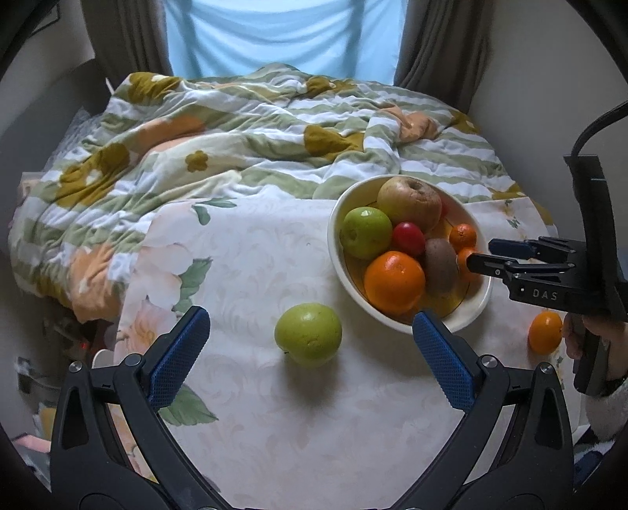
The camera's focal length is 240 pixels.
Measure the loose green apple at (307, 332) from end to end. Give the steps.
True span ≈ 5.2 cm
Opposite edges: (279, 318), (339, 348)
Span in pixels = √((339 − 279)² + (348 − 318)²) = 67 px
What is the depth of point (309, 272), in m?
0.250
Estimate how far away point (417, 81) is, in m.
1.025
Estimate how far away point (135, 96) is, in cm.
62.1
